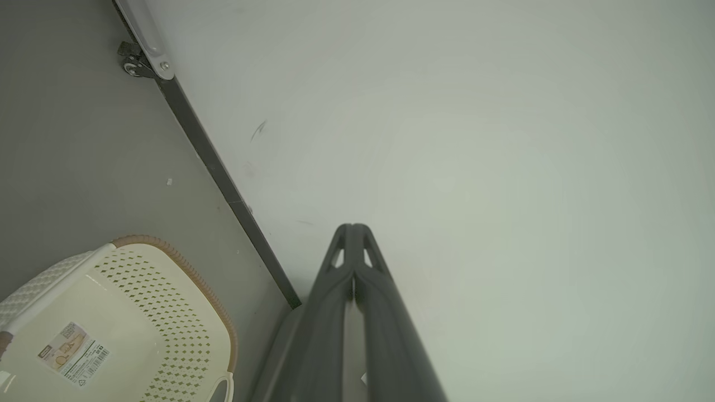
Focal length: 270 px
What distance is the surface at column 298, row 18 from the camera at?
=> It's about 45.6 centimeters away.
How much distance separates the camera from the surface at column 312, row 142?
=> Around 58.0 centimeters.
depth of the surface at column 222, row 34
=> The depth is 48.2 centimeters.
Depth to the surface at column 613, row 352, please.
=> That's 81.8 centimeters.
For the surface at column 473, row 258 and the surface at column 141, row 20, whose distance to the camera is larger?
=> the surface at column 473, row 258
